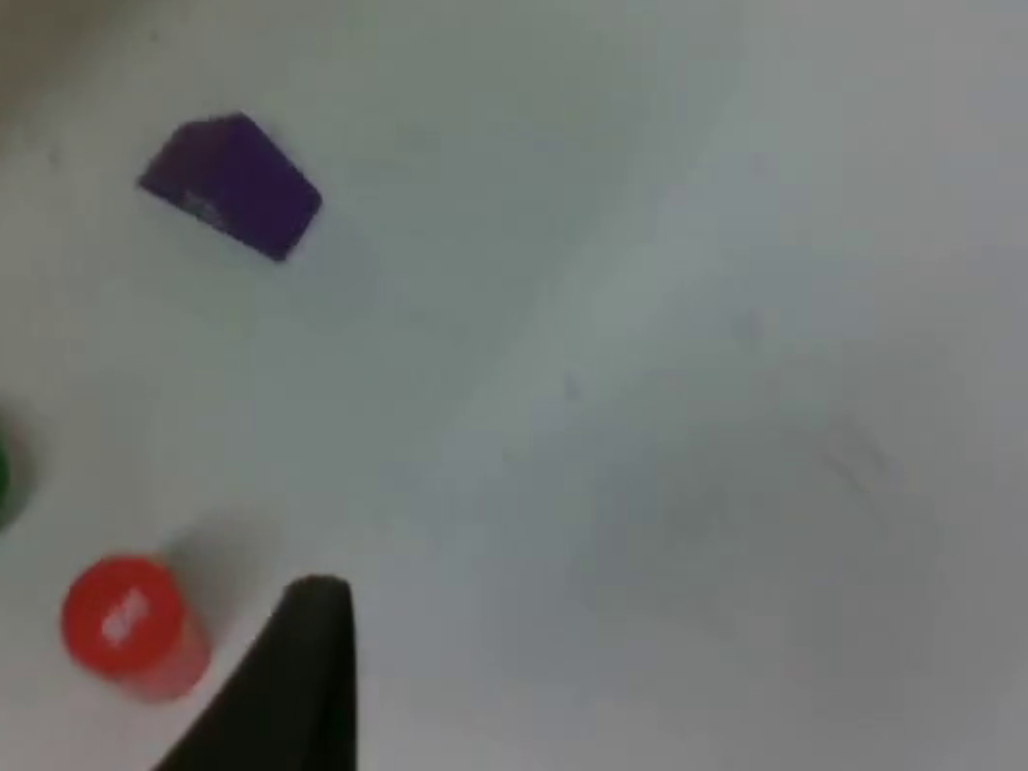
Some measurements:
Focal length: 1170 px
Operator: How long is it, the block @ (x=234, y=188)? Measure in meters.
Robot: 0.056
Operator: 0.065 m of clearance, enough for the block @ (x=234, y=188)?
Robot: yes
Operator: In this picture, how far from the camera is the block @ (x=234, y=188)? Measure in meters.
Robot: 0.377
